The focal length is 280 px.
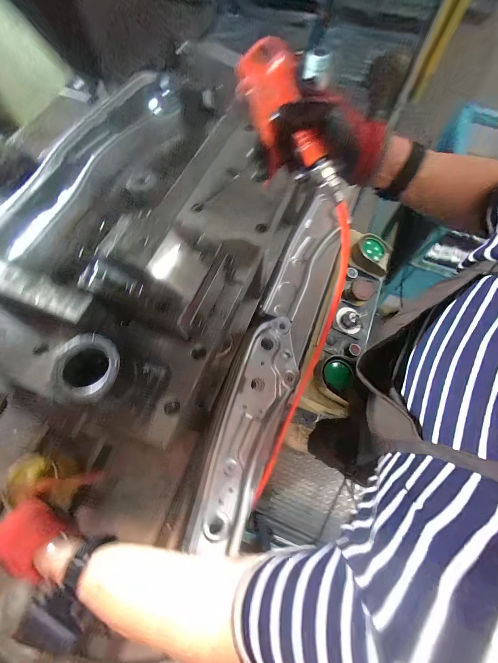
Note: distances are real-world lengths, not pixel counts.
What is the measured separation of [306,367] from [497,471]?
459mm

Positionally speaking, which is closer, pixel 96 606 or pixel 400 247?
pixel 96 606

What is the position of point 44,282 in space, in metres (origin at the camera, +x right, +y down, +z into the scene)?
(-0.267, -0.064, 0.360)

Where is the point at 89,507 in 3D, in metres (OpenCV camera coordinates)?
(-0.265, 0.292, 0.458)

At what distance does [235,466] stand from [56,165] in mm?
539

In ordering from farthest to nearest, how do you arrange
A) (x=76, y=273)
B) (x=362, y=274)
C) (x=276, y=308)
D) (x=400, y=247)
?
(x=400, y=247) > (x=362, y=274) > (x=276, y=308) > (x=76, y=273)

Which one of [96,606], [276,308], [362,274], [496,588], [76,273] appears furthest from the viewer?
[362,274]

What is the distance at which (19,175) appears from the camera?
444mm

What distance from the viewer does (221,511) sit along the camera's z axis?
430 millimetres

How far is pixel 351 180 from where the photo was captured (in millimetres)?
363

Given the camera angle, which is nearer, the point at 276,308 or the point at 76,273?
the point at 76,273

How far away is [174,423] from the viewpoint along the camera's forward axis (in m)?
0.343

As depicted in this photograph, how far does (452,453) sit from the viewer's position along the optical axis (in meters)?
0.193

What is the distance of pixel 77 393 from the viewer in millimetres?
286

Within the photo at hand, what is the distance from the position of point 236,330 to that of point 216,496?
332 millimetres

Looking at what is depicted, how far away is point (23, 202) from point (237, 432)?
0.476 metres

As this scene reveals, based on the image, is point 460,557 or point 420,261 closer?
point 460,557

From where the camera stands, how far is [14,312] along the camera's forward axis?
38.8 cm

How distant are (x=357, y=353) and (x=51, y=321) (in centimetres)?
59.2

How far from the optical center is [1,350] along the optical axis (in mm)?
384

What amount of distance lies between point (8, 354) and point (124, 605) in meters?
0.337

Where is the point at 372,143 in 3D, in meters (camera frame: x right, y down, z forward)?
(0.148, -0.224, 0.329)

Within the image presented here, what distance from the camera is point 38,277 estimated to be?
36.2 cm
